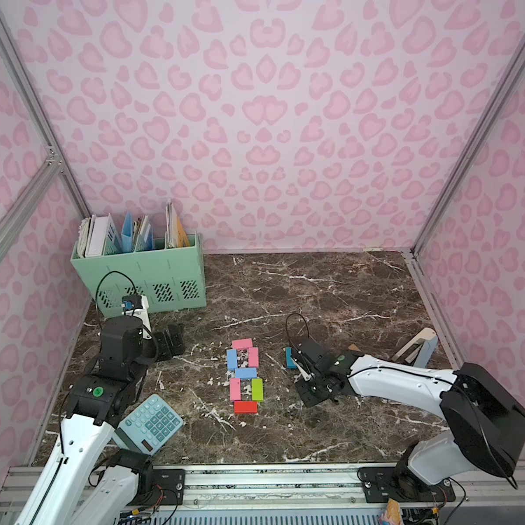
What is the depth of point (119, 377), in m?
0.543
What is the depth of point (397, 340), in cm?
99.9
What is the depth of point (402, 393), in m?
0.530
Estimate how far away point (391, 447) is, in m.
0.805
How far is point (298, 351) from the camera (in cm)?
71.1
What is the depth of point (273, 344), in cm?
99.1
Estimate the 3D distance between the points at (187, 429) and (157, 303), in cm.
38.5
